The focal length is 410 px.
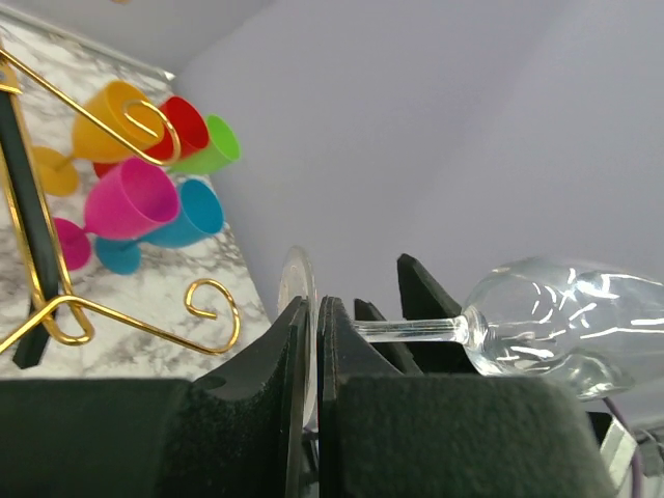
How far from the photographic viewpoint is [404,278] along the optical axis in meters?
0.276

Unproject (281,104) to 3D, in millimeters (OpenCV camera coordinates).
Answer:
(-115, -318, 859)

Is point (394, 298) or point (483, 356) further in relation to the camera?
point (394, 298)

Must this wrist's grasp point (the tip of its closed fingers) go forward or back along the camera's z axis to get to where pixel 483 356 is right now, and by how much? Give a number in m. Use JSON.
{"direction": "forward", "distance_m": 0.034}

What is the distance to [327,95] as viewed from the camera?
32.41 inches

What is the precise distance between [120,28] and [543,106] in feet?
2.510

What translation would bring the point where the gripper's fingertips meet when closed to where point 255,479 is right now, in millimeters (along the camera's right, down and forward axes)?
(-4, 12, -94)

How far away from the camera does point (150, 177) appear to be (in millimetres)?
497

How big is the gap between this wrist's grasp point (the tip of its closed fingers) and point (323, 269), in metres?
0.724

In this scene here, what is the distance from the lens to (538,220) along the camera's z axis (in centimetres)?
71.6

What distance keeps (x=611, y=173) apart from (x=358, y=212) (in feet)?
1.460

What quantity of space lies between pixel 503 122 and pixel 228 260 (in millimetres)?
584

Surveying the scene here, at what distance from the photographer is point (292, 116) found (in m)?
0.855

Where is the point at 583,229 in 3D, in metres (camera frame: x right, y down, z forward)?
(0.427, -0.043, 0.694)

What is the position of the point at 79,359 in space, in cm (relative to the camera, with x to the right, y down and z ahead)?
(-30.9, 12.6, 48.5)

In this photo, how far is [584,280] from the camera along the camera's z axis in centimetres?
17.9

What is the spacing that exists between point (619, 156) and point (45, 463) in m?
0.816

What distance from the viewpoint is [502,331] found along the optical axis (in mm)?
176

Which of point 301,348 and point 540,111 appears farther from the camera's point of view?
point 540,111

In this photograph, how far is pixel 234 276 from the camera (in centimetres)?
83.2

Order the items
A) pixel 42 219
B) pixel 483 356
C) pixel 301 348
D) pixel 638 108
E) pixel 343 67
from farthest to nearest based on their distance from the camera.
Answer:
1. pixel 343 67
2. pixel 638 108
3. pixel 42 219
4. pixel 483 356
5. pixel 301 348

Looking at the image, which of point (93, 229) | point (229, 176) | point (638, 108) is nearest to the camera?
point (93, 229)

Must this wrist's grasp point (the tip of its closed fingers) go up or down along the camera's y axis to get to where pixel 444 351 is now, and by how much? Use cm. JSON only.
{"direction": "down", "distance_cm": 5.1}

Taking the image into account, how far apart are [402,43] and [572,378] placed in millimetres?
742

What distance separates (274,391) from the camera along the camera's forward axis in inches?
2.60

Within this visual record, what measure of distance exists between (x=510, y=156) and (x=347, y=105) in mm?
327

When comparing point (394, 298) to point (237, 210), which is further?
point (237, 210)
